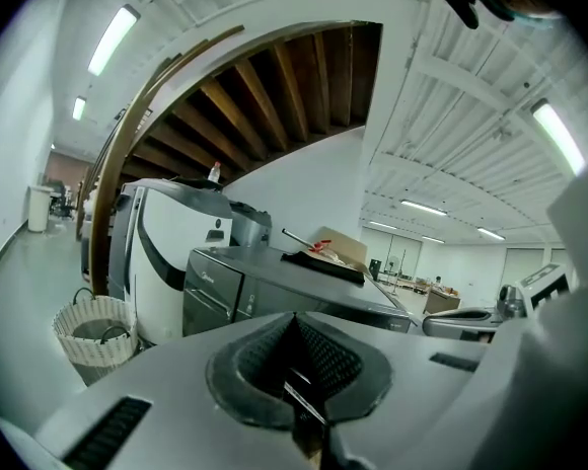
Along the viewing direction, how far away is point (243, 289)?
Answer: Roughly 32.9 centimetres from the viewpoint.
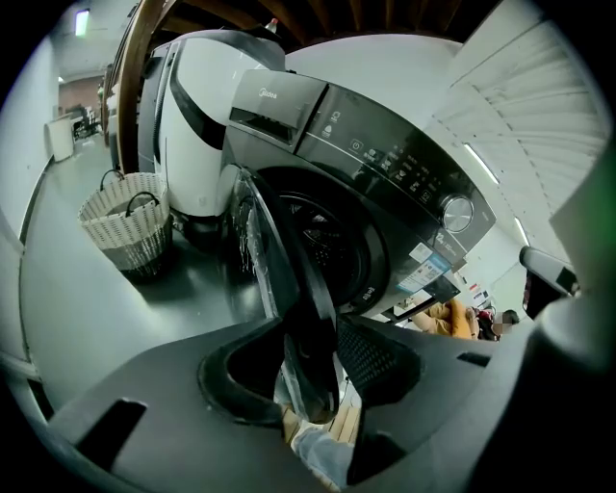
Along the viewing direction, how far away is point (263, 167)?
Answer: Roughly 26.5 centimetres from the viewpoint.
